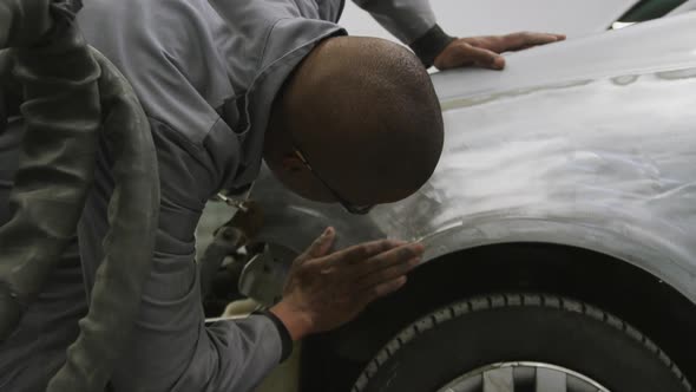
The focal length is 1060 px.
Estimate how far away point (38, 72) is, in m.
0.974
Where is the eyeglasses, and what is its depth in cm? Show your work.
Pixel: (330, 189)
Edge pixels: (294, 149), (365, 214)
Span in the image = sqrt((365 - 294)**2 + (214 - 149)**2) = 96 px
True span ~ 11.0 cm
Depth = focal length * true span / span in the image = 1060 * 11.0 / 96 = 121.5 cm
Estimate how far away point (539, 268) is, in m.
1.187
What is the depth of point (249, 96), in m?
1.147
